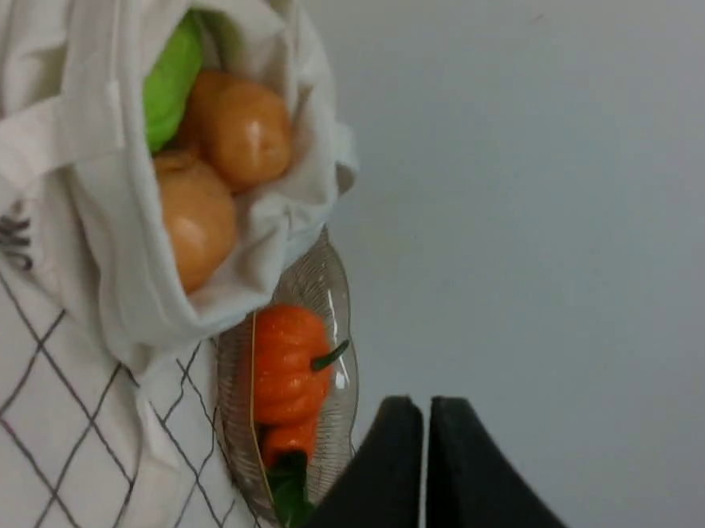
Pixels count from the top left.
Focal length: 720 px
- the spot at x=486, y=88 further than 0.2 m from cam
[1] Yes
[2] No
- 1
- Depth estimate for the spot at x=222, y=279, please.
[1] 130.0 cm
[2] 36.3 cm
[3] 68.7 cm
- 2
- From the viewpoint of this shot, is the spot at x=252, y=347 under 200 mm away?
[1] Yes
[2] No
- 2
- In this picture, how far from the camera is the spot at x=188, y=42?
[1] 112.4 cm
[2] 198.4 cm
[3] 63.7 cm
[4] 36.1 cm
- 4
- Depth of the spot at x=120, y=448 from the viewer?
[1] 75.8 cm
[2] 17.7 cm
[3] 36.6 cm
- 3
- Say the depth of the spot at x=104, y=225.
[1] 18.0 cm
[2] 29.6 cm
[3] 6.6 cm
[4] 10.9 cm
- 2
